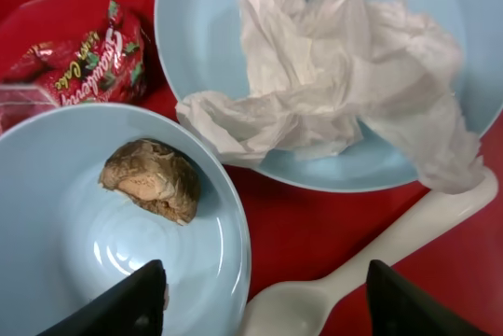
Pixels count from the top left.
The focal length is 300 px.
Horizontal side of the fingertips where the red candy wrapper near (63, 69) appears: left
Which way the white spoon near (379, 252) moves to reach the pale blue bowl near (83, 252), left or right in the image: left.
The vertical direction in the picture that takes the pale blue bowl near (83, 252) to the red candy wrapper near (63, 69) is up.
